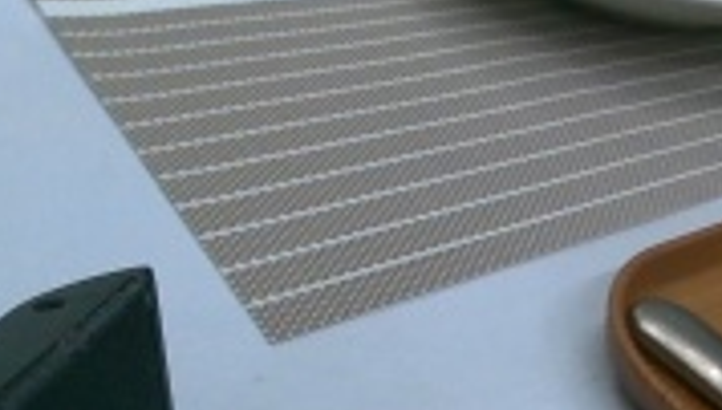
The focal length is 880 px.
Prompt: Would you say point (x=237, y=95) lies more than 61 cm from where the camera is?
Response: no

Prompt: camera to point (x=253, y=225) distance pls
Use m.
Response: 0.224 m

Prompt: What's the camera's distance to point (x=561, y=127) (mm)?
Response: 275 mm

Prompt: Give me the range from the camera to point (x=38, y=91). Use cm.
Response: 26.3 cm

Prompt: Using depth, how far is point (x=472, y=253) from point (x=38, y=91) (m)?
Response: 0.129 m

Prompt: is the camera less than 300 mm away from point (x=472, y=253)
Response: yes

